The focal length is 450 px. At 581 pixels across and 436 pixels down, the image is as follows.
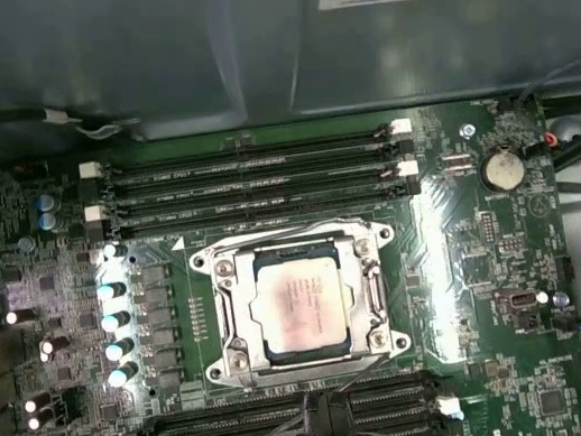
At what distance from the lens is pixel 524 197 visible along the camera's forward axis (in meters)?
0.229

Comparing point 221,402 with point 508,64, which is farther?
point 221,402

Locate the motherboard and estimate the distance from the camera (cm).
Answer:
[481,299], 22.4 cm

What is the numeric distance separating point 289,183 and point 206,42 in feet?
0.310

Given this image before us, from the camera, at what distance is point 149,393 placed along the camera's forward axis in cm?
21.4

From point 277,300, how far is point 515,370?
0.422ft

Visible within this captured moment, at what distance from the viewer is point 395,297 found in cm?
22.3

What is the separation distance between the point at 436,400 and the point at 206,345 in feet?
0.373

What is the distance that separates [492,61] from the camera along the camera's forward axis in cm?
18.7

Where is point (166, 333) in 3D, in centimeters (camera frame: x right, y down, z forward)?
(-5.9, 5.5, 21.0)

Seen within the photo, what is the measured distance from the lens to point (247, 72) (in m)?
0.166

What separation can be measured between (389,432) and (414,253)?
0.089 metres

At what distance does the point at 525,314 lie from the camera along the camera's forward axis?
223 mm

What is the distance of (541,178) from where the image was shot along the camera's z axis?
23.0 centimetres

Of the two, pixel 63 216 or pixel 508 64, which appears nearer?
pixel 508 64

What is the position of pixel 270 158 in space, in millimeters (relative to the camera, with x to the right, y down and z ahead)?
(-10, -30, 224)

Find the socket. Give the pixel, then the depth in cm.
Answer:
(300, 304), 21.3 cm

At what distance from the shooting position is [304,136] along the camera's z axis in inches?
8.91
